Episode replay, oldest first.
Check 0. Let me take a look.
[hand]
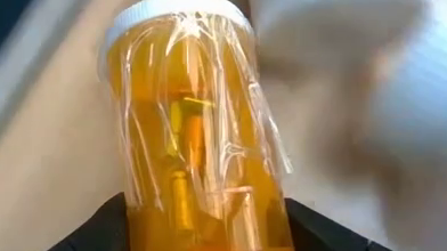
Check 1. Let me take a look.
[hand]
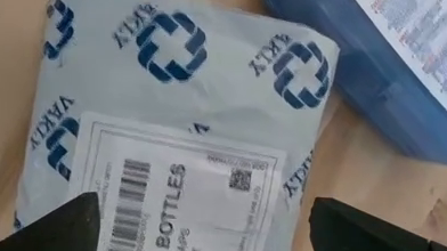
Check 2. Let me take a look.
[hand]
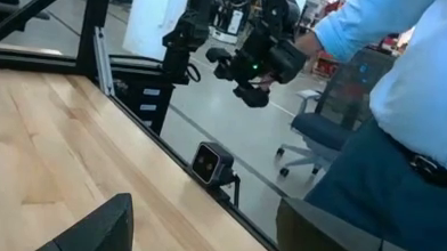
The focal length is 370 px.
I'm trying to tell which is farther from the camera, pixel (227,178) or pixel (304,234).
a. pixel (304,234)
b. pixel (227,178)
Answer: b
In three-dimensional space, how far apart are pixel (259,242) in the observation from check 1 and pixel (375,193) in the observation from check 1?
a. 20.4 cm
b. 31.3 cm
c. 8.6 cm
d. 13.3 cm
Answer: c
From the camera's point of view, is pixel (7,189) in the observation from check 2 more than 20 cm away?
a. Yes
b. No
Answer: a
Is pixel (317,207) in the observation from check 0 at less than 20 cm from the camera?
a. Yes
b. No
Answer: a
